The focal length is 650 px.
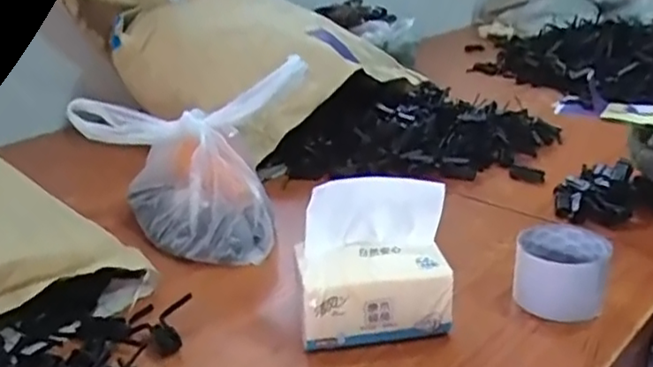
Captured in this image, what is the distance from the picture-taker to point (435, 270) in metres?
0.558

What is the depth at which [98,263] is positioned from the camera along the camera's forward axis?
2.110ft

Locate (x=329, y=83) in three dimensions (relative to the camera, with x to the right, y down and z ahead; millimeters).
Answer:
(4, -156, 1002)

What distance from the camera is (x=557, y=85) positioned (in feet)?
4.398

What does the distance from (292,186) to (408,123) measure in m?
0.199

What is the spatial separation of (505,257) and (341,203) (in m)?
0.238

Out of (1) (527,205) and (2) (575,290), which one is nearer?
(2) (575,290)

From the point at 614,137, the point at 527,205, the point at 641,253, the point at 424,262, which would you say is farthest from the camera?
the point at 614,137

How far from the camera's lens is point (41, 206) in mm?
708

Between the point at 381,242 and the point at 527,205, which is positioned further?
the point at 527,205

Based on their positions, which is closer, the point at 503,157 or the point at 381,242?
the point at 381,242

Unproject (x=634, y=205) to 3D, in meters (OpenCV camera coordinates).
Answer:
(0.369, 0.027, 0.778)

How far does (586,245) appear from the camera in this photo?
0.630 m

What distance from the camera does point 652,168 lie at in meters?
0.695

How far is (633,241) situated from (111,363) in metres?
0.556

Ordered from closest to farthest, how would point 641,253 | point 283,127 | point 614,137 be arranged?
point 641,253 < point 283,127 < point 614,137

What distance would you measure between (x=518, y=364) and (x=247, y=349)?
236 mm

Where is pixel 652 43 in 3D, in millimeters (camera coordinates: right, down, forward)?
(634, -272, 1260)

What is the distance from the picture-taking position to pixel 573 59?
1.399 metres

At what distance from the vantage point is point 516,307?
24.37 inches

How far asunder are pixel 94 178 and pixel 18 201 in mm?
243

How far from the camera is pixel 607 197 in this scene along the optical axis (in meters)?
0.782

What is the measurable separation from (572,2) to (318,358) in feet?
5.195
